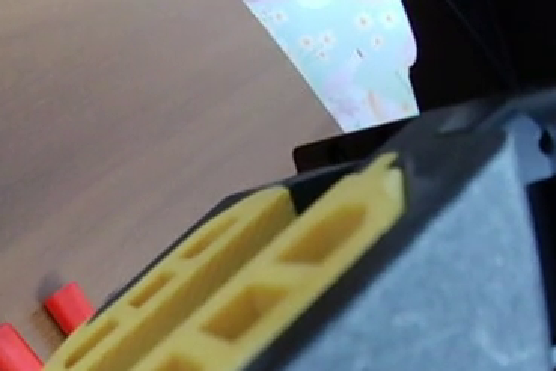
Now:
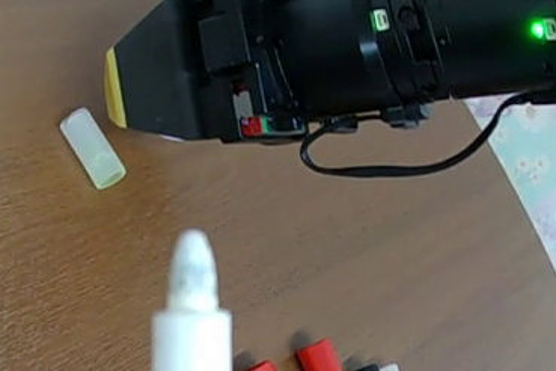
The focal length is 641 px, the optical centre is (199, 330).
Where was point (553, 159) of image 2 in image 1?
[343, 33]
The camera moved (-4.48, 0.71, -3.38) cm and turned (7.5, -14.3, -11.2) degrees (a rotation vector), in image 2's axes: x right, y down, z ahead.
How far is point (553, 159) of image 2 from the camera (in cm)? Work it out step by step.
In image 1: (343, 33)
Lens distortion: too large to triangulate
Depth ≈ 55.1 cm
